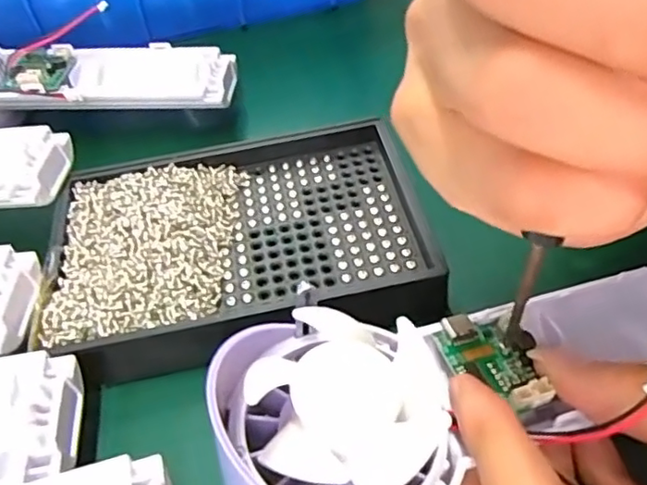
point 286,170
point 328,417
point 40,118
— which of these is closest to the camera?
point 328,417

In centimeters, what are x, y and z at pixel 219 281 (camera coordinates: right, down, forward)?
(-3.7, 1.4, 21.7)

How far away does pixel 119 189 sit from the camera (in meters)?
0.241

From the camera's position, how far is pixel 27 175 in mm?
231

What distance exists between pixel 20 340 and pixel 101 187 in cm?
7.1

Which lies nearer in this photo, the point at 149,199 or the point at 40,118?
the point at 149,199

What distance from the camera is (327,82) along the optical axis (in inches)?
12.85

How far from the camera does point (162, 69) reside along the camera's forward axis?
301 millimetres

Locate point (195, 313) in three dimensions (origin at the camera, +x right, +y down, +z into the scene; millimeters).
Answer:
(-44, 24, 206)

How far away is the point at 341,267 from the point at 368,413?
80 mm

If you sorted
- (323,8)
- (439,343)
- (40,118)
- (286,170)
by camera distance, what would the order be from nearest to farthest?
(439,343)
(286,170)
(40,118)
(323,8)

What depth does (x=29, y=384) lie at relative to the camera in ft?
0.597

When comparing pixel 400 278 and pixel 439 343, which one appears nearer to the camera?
pixel 439 343

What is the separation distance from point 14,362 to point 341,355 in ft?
0.343

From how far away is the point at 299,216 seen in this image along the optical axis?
237 millimetres

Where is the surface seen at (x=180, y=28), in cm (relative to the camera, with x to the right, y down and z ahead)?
(-8.2, -12.4, 35.0)

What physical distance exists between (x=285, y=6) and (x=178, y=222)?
0.187 meters

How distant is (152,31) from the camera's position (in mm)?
345

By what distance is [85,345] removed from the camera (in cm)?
19.1

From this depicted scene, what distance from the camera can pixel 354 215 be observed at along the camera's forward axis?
235 millimetres

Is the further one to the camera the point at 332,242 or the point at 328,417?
the point at 332,242

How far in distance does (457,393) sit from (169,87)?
0.719 ft

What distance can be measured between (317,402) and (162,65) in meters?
0.214
